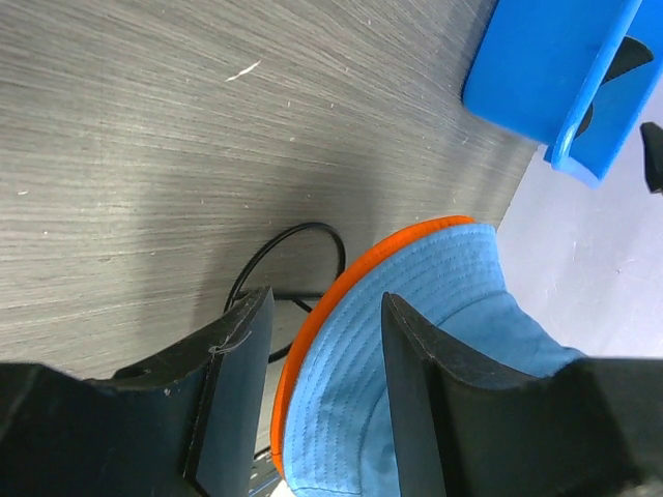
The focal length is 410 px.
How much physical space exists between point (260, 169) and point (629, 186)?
715 mm

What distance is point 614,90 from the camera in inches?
24.44

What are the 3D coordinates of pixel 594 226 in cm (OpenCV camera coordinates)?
(48.2, -4.4, 73.6)

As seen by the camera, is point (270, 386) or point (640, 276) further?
point (640, 276)

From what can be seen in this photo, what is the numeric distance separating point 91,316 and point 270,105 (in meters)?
0.164

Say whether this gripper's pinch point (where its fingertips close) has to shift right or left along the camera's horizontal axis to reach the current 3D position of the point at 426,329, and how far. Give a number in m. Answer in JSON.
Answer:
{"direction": "right", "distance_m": 0.026}

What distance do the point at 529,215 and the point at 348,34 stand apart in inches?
25.64

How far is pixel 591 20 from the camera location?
1.095 feet

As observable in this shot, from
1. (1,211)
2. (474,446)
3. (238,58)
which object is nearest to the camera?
(474,446)

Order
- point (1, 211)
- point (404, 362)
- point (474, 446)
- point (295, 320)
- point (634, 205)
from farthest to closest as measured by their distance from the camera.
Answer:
point (634, 205) → point (295, 320) → point (1, 211) → point (404, 362) → point (474, 446)

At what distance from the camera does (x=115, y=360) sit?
0.253 m

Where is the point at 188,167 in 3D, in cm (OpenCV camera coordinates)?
(-8.2, -4.8, 23.1)

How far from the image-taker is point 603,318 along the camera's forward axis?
73.8 centimetres

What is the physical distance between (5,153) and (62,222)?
3.9 centimetres

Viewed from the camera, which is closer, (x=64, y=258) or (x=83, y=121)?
(x=83, y=121)

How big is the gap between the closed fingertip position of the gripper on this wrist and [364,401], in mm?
114

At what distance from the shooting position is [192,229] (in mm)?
253

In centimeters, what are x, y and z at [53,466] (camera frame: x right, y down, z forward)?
(-2.6, 2.0, 3.7)

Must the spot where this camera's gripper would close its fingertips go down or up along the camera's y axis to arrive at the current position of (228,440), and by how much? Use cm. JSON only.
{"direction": "down", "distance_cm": 2.4}

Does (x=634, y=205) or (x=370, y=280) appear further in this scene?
(x=634, y=205)

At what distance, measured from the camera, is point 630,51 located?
1.897ft

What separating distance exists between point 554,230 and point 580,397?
844 mm

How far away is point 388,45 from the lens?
0.313 meters

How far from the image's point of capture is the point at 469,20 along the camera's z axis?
1.254 feet

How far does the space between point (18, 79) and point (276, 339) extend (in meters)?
0.277

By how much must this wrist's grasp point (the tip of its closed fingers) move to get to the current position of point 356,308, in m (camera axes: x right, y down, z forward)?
(0.017, 0.018, 0.094)

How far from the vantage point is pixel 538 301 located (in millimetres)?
803
